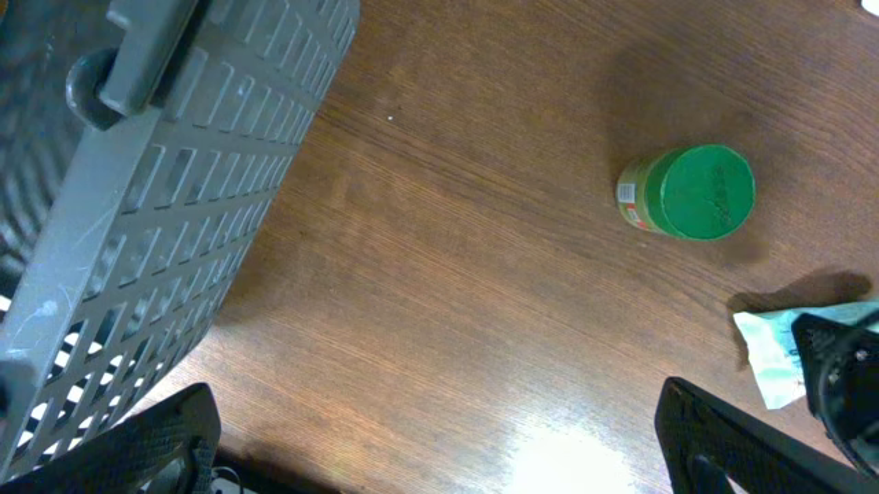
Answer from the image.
Operator: For the gripper to line up with the grey slotted basket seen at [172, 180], what vertical move in the tool frame is needed, in millimetres?
Robot: 17 mm up
Operator: Compute the lateral displacement of the grey slotted basket from the center of the fingertips.
[A] 111 mm to the right
[B] 111 mm to the left
Robot: B
Operator: What lateral offset separates the barcode seen at [626, 190] from the gripper's fingertips?
[A] 149 mm to the left
[B] 149 mm to the right
Robot: B
Operator: Estimate the distance from the camera to the grey slotted basket.
[A] 350 mm
[B] 183 mm
[C] 669 mm
Robot: B
